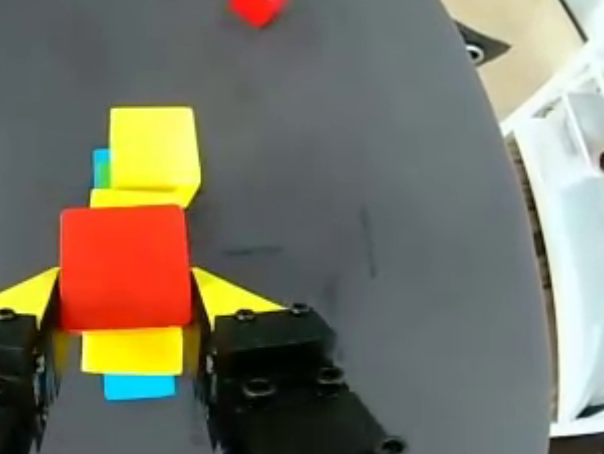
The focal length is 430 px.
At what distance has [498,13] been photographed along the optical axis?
187.3 centimetres

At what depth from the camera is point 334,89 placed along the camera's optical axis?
0.931 feet

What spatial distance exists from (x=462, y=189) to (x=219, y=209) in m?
0.184

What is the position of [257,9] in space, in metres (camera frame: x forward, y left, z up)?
(0.267, 0.024, 0.149)

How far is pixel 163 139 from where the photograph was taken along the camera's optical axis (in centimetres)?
13.6

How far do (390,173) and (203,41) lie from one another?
153 mm

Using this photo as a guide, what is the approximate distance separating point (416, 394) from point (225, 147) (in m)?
0.195

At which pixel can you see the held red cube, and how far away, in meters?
(125, 266), 0.099 meters

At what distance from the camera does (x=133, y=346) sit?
12.9cm

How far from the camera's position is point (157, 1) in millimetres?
251

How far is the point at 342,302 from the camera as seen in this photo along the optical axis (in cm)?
24.3

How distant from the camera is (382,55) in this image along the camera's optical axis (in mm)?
314

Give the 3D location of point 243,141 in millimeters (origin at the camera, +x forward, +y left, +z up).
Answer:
(245, 34, 50)

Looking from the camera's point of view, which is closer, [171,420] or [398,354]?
[171,420]

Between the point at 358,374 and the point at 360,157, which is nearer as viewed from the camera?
the point at 358,374

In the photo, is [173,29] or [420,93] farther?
[420,93]

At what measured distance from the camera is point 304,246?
0.795ft

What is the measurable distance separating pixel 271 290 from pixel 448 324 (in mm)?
127
